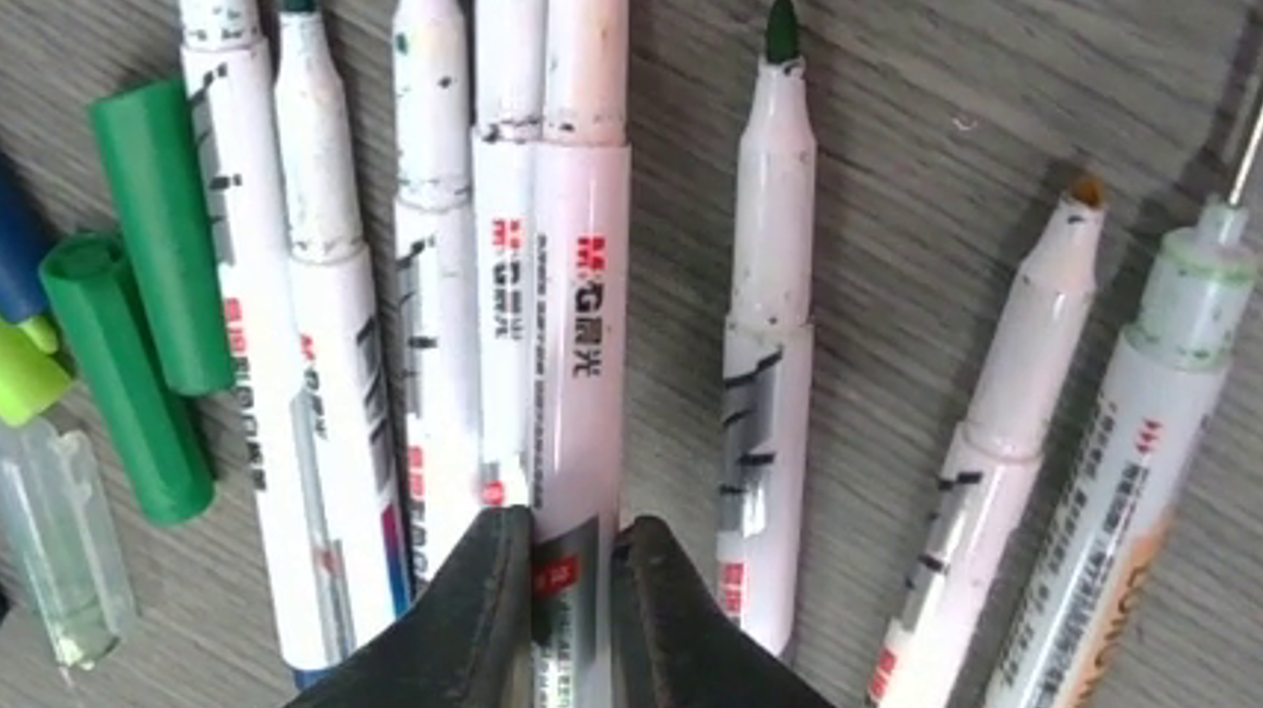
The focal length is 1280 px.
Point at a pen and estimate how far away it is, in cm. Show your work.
Position in the image: (1158, 393)
Edge pixels: (1110, 360), (1214, 400)
Apparent span = sqrt((1214 - 1110)^2 + (400 - 360)^2) = 111 px
True span ≈ 1.1 cm
Depth = focal length * true span / apparent span = 1280 * 1.1 / 111 = 12.7 cm
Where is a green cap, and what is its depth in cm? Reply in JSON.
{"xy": [22, 379], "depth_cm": 18.1}
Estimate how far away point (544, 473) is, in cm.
14.5
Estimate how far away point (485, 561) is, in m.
0.12
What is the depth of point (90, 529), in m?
0.20
